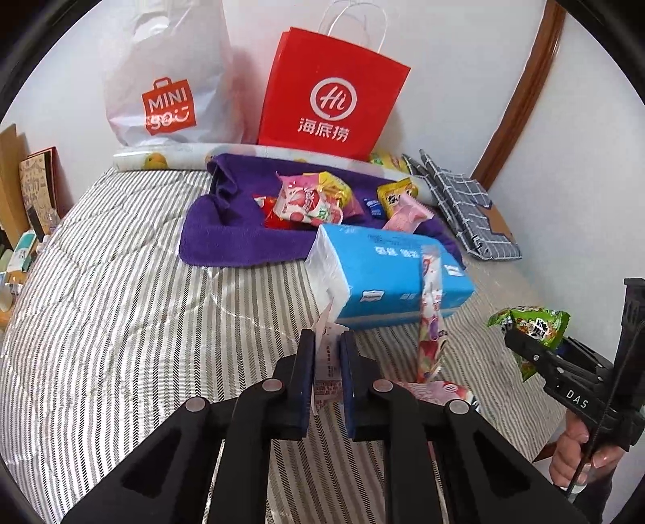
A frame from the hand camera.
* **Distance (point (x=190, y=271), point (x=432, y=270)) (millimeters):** 211
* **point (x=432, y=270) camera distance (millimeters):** 174
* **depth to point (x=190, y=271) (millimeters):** 209
